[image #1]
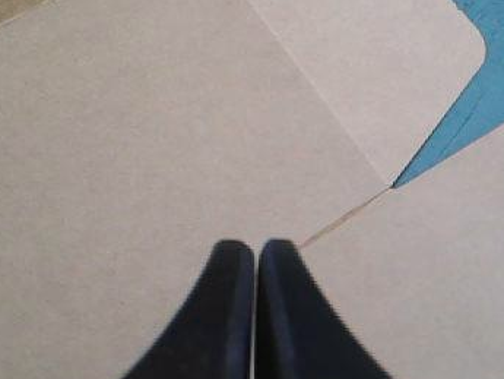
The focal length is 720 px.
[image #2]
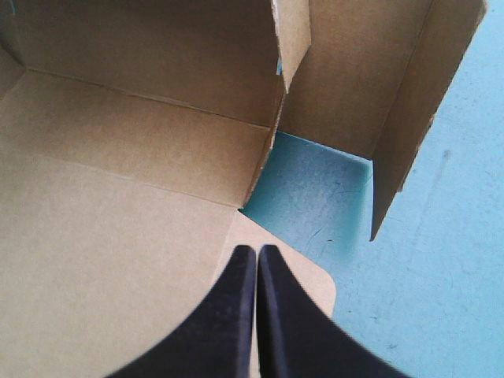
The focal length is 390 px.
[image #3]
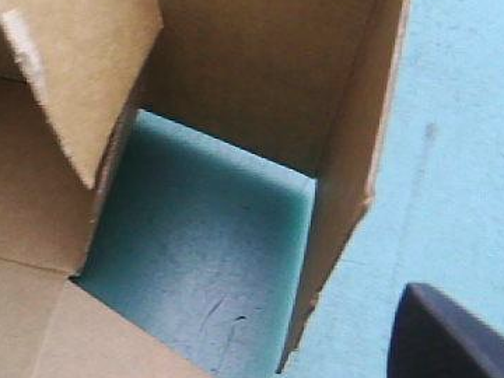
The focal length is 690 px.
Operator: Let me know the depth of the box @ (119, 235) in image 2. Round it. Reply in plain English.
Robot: Approximately 0.33 m.
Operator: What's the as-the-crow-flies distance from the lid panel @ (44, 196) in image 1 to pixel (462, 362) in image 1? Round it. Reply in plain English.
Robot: Roughly 0.20 m in a straight line.
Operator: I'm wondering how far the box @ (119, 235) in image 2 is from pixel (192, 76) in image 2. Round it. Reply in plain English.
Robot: They're about 0.15 m apart.
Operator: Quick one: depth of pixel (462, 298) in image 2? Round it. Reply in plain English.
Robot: Maybe 0.31 m.
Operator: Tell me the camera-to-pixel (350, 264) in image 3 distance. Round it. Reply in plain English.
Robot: It's roughly 0.35 m from the lens.
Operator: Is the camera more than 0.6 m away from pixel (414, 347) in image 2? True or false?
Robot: false
